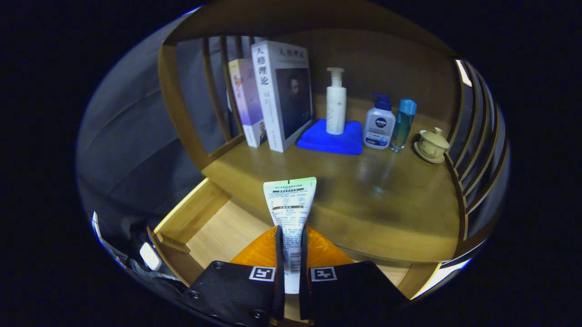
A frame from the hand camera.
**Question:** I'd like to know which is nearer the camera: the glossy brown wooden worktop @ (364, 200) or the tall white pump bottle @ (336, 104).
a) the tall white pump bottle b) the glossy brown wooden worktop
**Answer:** b

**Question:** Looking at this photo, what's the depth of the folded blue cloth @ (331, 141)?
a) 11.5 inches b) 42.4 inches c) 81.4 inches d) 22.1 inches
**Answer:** a

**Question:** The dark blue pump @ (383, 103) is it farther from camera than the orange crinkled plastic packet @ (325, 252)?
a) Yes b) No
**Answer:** a

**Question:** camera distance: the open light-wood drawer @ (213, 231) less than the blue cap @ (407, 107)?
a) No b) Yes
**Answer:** a

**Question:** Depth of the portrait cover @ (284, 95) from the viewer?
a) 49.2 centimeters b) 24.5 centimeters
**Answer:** b

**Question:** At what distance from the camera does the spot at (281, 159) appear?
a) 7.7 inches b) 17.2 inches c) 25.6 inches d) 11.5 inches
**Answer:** d

